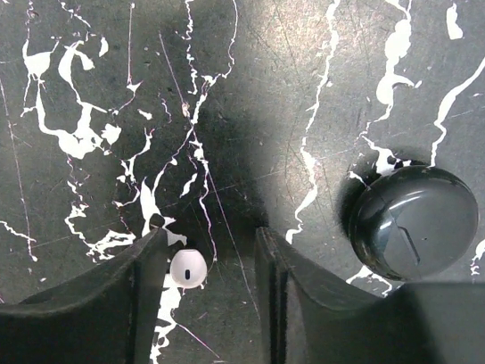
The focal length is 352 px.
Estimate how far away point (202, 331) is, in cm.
17.6
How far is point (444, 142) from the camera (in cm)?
14.0
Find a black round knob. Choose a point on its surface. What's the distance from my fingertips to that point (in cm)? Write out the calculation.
Where the fingertips would meet: pixel (210, 234), depth ≈ 14.9 cm
Black round knob: pixel (414, 220), depth ≈ 13.1 cm
Ahead = object depth − fingertip depth = 13.1 − 14.9 = -1.8 cm
Right of the fingertips ≈ 7.7 cm
Down from the fingertips ≈ -0.7 cm
Straight-line distance = √(ahead² + right² + down²) = √((-1.8)² + 7.7² + (-0.7)²) = 7.9 cm
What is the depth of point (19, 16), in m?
0.117
